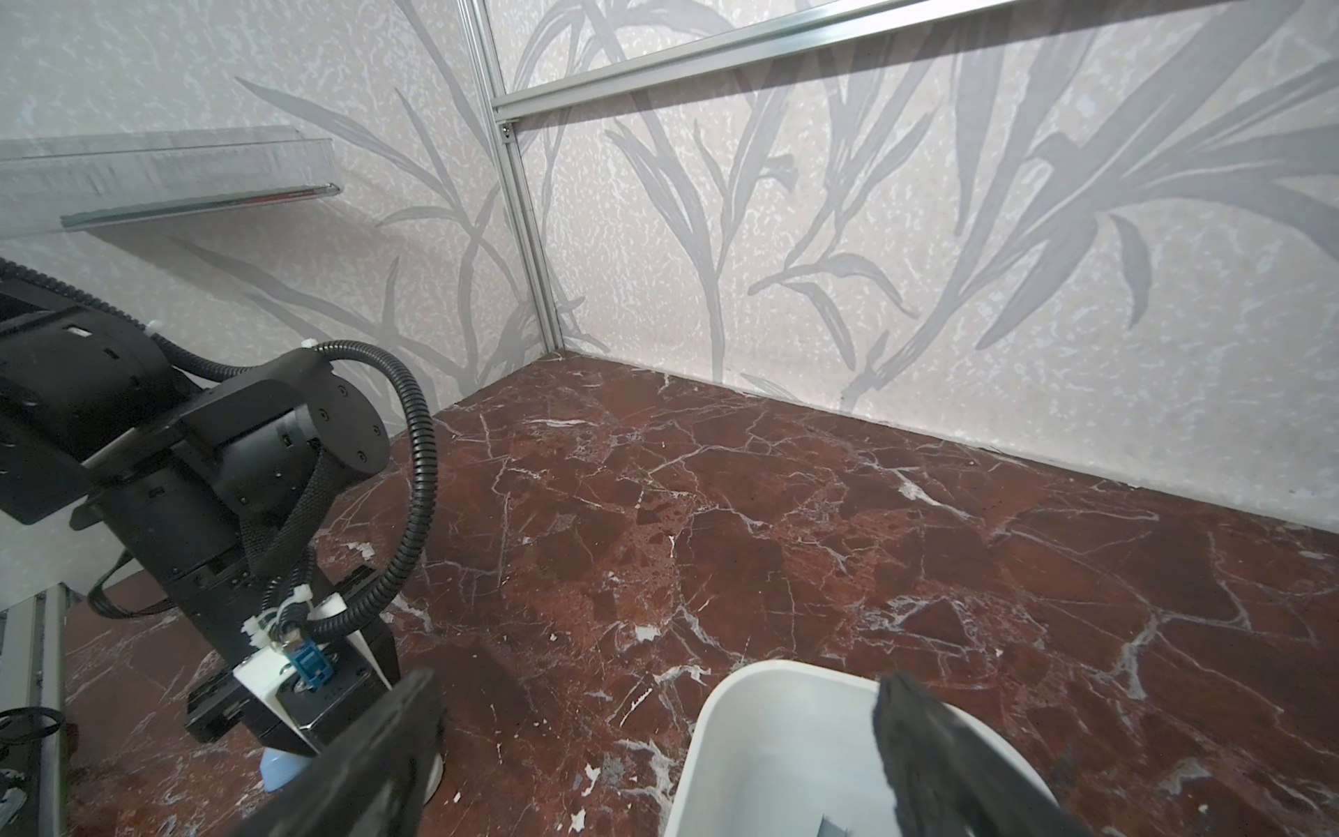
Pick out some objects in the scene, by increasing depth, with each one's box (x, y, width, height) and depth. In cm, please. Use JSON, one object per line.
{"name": "white plastic bin", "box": [665, 661, 388, 176], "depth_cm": 28.9}
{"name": "gray wall shelf", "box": [0, 126, 341, 113], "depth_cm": 48.4}

